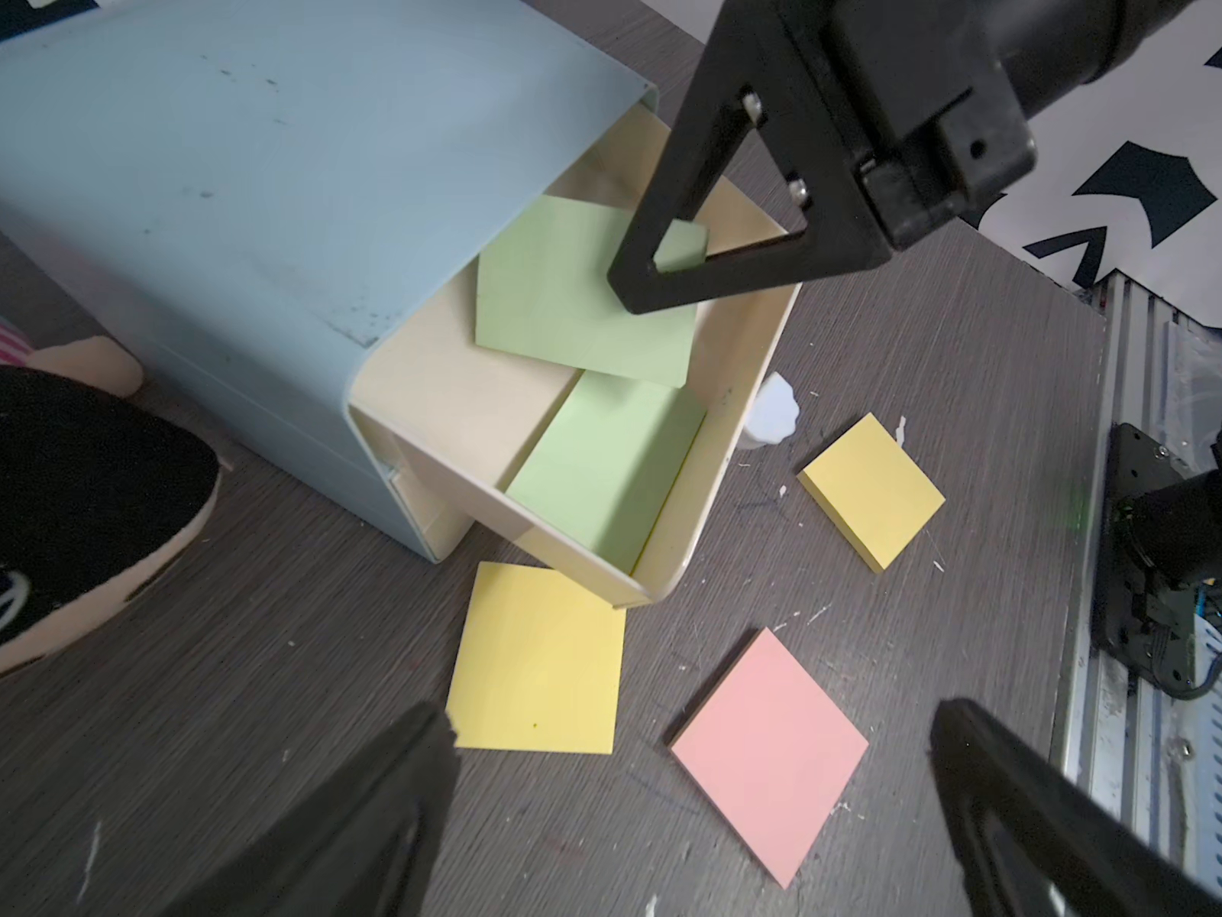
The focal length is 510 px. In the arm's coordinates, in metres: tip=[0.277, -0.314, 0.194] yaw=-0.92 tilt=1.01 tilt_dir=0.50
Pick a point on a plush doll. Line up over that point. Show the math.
Plush doll: at (77, 488)
Where the gripper would land: (593, 748)
Error right in the image ≈ -0.184 m
Error up in the image ≈ 0.069 m
Image right, in the arm's axes = (cos(yaw), sin(yaw)) = (cos(-0.92), sin(-0.92)) = (0.606, -0.796)
Image up, in the arm's axes = (-sin(yaw), cos(yaw)) = (0.796, 0.606)
Move = error right × image right + error up × image up = -0.184 × (0.606, -0.796) + 0.069 × (0.796, 0.606) = (-0.057, 0.188) m
Target = tip + move = (0.277, -0.314) + (-0.057, 0.188) = (0.220, -0.126) m
Length of the move = √((-0.057)² + 0.188²) = 0.196 m
Lined up already (within 0.02 m)? 0.196 ≥ 0.02, so no
